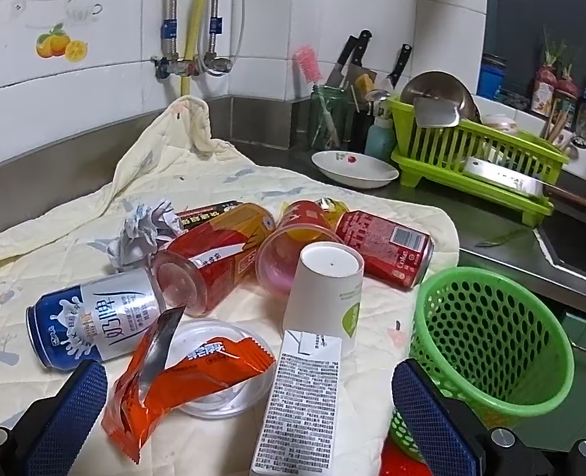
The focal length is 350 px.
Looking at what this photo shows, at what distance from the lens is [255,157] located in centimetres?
79.3

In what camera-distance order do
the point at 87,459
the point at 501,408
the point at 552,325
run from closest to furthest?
the point at 87,459
the point at 501,408
the point at 552,325

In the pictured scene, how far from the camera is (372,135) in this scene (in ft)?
2.67

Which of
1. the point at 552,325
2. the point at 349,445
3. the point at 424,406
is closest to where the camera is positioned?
the point at 424,406

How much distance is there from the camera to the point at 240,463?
203 millimetres

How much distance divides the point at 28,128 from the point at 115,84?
0.621ft

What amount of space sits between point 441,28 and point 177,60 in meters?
0.71

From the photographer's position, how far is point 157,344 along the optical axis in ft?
0.60

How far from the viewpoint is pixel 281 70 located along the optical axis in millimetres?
816

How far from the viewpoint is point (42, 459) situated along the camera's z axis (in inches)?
2.19

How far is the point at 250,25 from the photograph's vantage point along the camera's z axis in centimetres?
76.9

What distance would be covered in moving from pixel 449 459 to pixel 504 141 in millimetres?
708

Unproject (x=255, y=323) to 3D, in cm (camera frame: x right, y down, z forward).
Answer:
(-3.5, 8.0, 32.5)

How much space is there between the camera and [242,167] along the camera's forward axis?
0.69 meters

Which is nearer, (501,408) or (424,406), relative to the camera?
(424,406)

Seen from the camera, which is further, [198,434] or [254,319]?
[254,319]

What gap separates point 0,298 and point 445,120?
0.76 metres

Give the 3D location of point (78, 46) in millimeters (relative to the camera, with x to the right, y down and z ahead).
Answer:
(-323, -311, 424)

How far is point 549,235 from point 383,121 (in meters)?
0.47

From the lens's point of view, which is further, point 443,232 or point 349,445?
point 443,232

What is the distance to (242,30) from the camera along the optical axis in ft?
2.56

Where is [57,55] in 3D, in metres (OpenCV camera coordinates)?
(-0.340, -0.285, 0.393)

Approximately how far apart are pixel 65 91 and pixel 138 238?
33.9cm
